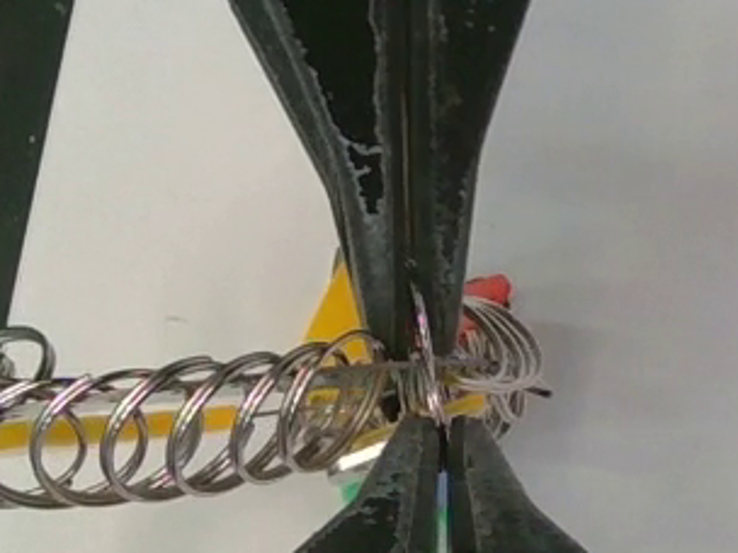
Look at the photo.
- How far from the camera would you say pixel [256, 83] is?
- 295 millimeters.
- Find the real distance, not the image one, between pixel [569, 328] and pixel [8, 236].
- 155 millimeters.
- farther from camera: pixel [413, 297] than pixel [59, 207]?
- Nope.
- Tell me how far into the scene pixel [569, 328] sits, measured from the camera.
- 300 millimeters.
